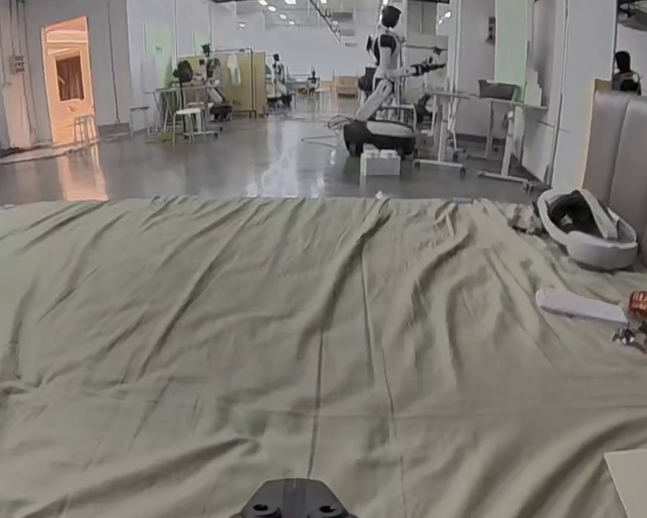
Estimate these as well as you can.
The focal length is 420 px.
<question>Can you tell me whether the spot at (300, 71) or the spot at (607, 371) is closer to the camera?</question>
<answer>spot at (607, 371)</answer>
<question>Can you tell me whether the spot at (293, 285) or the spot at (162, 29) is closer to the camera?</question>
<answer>spot at (293, 285)</answer>
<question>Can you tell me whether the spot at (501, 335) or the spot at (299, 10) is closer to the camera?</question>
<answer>spot at (501, 335)</answer>
